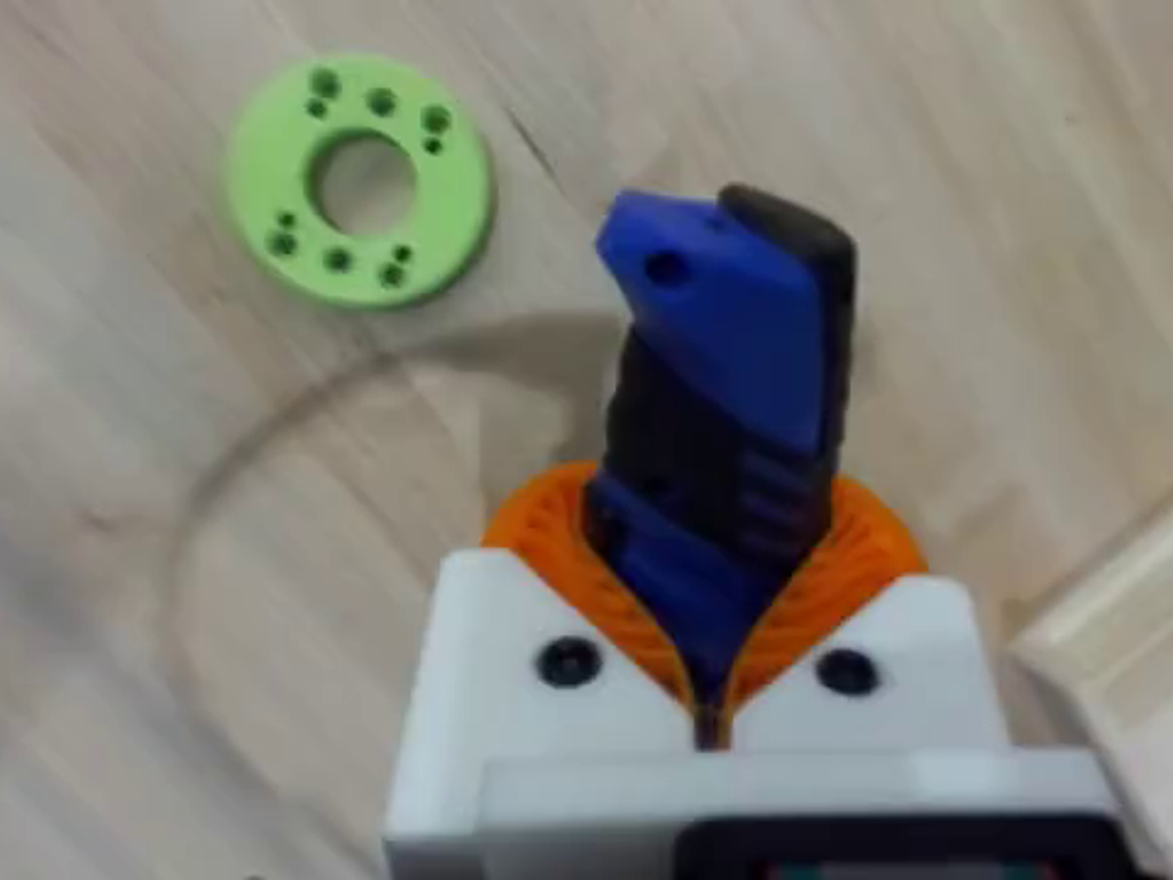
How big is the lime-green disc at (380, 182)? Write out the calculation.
Real size ≈ 8.8 cm
Edge pixels: (228, 182), (489, 182)
Size in pixels = 489 − 228 = 261 px
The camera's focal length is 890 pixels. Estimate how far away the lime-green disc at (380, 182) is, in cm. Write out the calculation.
Distance from the camera = focal length × real size / size in pixels = 890 × 8.8 / 261 = 30.0 cm
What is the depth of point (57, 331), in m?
0.32
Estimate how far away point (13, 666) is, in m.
0.33
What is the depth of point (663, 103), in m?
0.35
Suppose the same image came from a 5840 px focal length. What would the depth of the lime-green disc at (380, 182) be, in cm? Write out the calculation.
Distance from the camera = focal length × real size / size in pixels = 5840 × 8.8 / 261 = 196.9 cm
